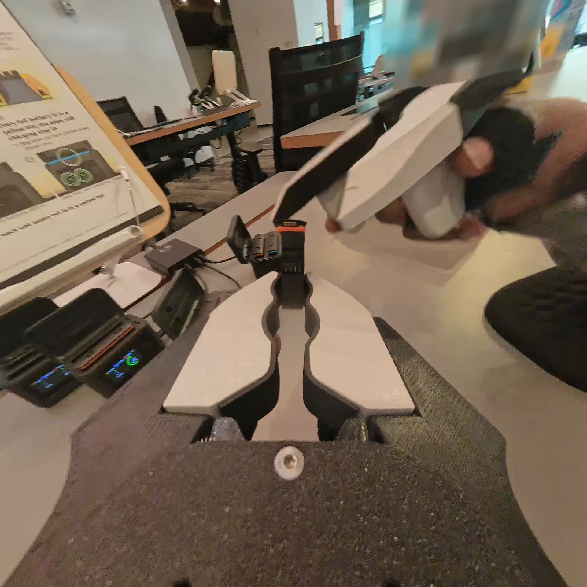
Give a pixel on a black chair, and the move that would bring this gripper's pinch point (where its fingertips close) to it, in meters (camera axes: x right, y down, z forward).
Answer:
[318,83], offset (0.099, -0.818, 0.824)

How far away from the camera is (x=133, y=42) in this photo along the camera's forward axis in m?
3.521

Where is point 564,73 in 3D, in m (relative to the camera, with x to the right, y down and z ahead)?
(0.781, -0.634, 0.710)

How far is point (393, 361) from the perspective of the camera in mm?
76

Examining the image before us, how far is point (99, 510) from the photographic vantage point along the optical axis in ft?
0.139

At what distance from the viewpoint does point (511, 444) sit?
173 mm

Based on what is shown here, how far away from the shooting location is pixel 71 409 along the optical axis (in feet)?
0.856

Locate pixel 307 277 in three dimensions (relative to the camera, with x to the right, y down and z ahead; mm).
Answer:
(7, -8, 119)

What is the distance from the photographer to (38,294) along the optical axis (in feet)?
0.900

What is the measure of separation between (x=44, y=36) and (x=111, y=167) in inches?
184.12

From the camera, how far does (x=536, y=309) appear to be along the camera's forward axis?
0.747 ft

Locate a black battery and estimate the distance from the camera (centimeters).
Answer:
(291, 254), 11.0 centimeters

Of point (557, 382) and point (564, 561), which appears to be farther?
point (557, 382)

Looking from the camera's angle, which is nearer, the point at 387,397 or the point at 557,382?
the point at 387,397

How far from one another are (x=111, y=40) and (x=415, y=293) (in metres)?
5.278

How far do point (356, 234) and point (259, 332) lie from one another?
0.380 m

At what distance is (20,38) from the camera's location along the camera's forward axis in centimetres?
28.7

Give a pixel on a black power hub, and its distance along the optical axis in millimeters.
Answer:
[174, 254], 438 millimeters

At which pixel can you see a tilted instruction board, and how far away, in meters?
(63,159), 0.301 meters

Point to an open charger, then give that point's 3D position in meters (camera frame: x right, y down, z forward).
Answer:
(254, 251), at (-0.053, -0.057, 0.334)

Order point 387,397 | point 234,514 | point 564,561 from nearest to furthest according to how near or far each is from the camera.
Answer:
1. point 234,514
2. point 387,397
3. point 564,561

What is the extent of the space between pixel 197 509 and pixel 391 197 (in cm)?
10.3

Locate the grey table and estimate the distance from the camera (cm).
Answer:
(413, 317), 27.0 cm
